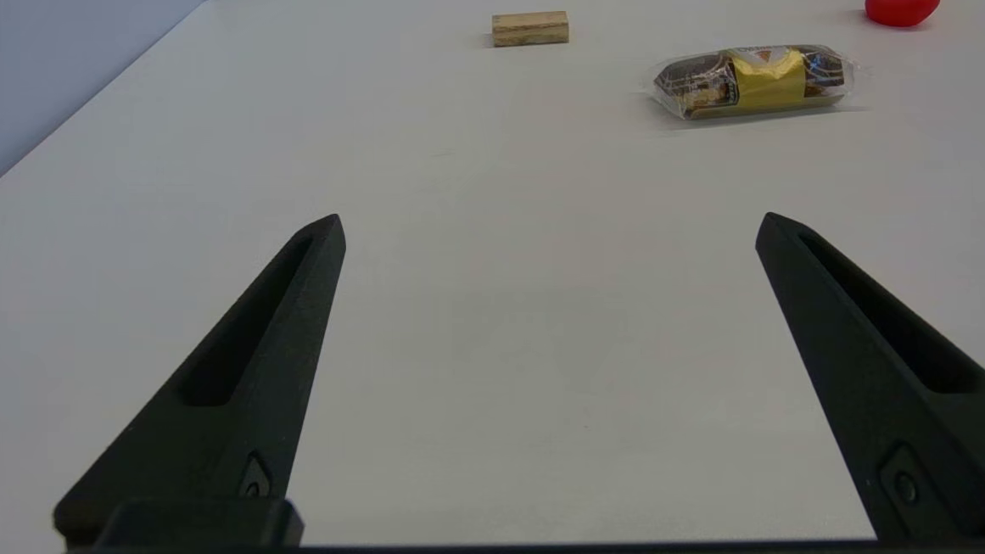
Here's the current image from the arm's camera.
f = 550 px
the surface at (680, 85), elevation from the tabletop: 20 mm
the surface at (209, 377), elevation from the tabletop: 112 mm
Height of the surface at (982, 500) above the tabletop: 110 mm
